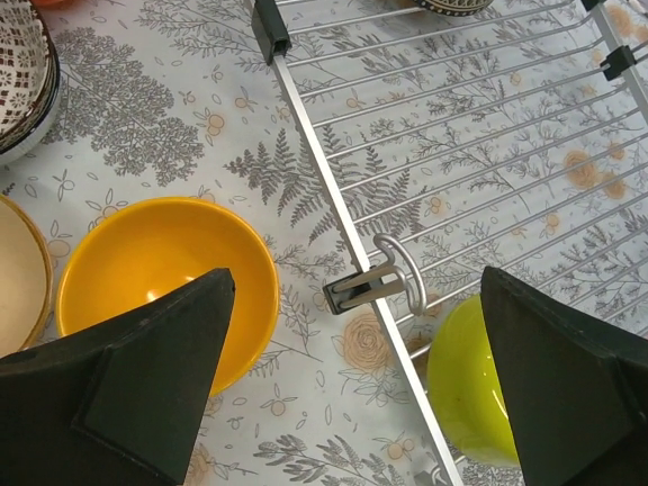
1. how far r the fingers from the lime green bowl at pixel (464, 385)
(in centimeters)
I'd put it at 14.0 cm.
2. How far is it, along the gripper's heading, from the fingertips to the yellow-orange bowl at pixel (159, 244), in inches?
3.0 in forward.
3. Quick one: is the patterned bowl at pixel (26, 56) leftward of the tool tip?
Yes
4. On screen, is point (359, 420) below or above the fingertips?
In the photo, point (359, 420) is below the fingertips.
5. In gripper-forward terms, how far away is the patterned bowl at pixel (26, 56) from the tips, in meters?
Around 0.154 m to go.
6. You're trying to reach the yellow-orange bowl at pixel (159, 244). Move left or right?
Left, that's it.
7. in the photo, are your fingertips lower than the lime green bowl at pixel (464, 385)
No.
